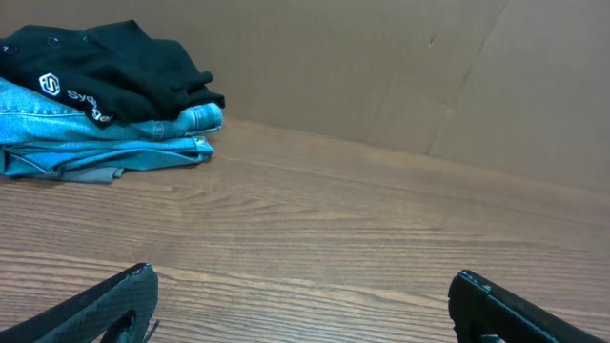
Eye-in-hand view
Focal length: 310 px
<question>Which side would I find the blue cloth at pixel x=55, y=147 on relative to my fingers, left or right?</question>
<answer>Pretty sure it's left.</answer>
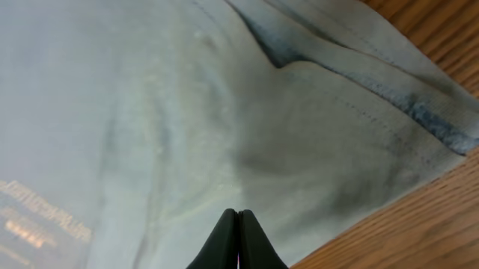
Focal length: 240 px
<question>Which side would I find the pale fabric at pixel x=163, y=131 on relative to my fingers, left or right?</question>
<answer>Pretty sure it's left.</answer>
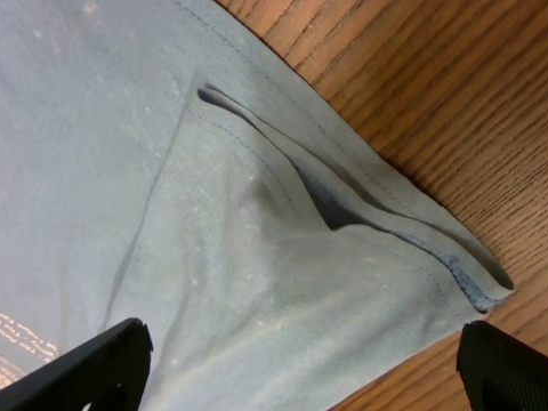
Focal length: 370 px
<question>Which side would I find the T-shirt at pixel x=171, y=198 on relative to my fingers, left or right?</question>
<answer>Pretty sure it's left.</answer>
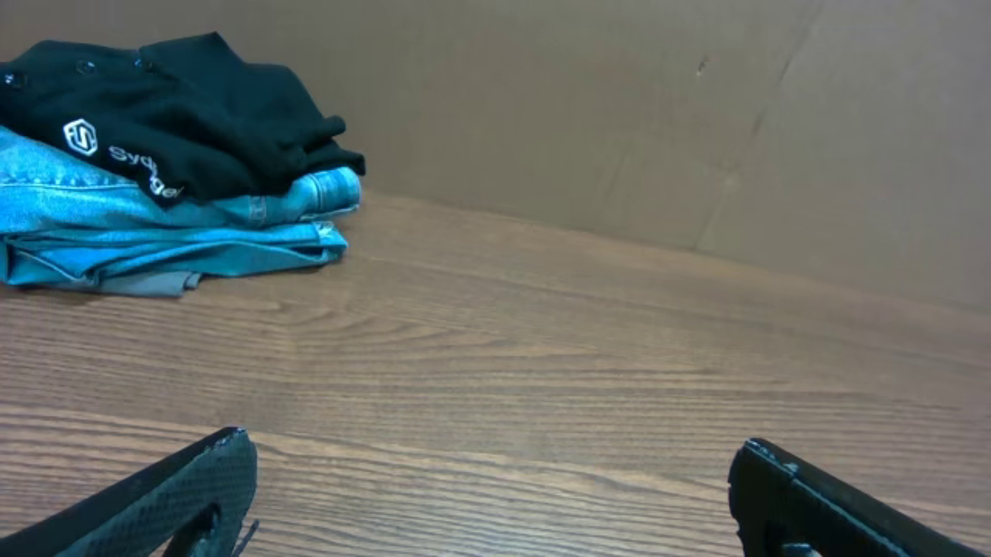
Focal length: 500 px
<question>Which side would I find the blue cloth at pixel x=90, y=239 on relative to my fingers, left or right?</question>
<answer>Pretty sure it's left.</answer>
